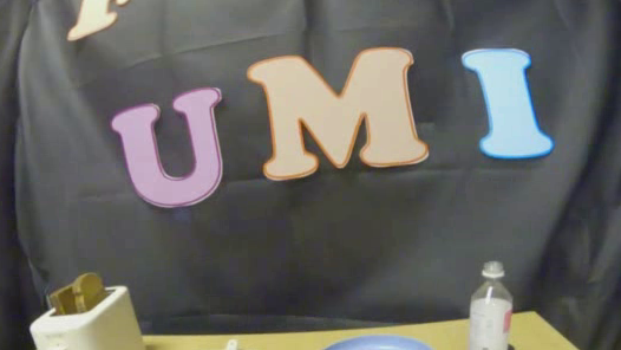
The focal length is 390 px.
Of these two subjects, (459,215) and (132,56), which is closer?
(459,215)

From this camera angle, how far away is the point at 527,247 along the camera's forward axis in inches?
29.95

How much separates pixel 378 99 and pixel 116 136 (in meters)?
0.640

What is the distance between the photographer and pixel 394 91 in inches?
33.16

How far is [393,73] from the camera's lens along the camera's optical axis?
845mm

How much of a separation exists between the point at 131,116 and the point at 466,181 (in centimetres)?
81.2

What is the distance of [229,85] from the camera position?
884mm

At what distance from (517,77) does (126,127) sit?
945 mm

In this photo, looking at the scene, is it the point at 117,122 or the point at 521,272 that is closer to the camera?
the point at 521,272

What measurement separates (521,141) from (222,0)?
816 mm

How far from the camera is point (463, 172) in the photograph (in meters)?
0.810

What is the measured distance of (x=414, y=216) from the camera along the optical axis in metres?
0.819

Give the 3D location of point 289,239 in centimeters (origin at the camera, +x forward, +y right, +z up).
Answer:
(85.4, -4.6, -16.4)

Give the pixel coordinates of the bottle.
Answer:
(490, 324)

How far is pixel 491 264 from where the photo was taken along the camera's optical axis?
489 mm

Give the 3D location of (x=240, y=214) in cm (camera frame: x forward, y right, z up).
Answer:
(86.9, -16.0, -9.9)

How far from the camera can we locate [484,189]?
2.620ft
